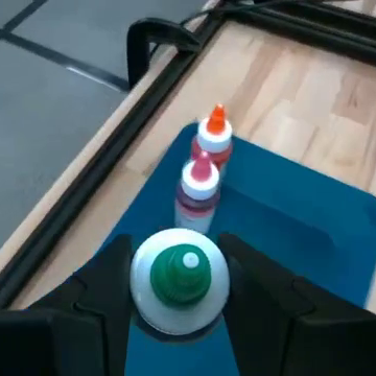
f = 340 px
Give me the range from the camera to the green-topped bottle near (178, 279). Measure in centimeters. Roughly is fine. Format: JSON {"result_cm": 8}
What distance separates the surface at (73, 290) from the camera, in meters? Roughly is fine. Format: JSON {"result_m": 0.07}
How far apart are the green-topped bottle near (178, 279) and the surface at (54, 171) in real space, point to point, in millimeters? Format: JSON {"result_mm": 1308}
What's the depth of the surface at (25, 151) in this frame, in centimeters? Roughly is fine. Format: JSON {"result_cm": 131}
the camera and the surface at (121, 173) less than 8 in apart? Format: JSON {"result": false}
